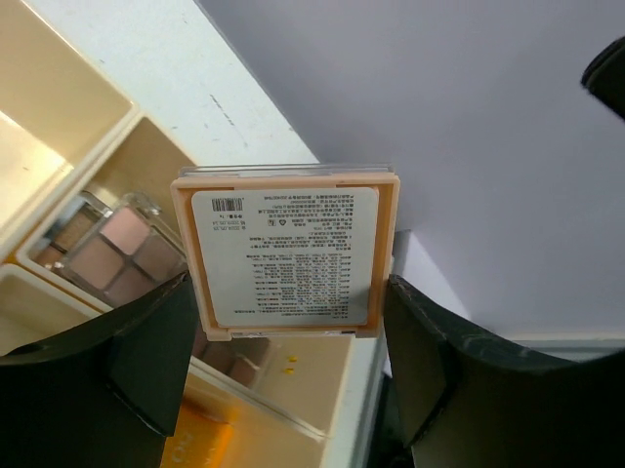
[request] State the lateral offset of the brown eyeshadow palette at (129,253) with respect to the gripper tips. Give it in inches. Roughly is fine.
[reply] left by 3
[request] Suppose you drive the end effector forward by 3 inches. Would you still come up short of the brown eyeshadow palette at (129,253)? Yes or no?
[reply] No.
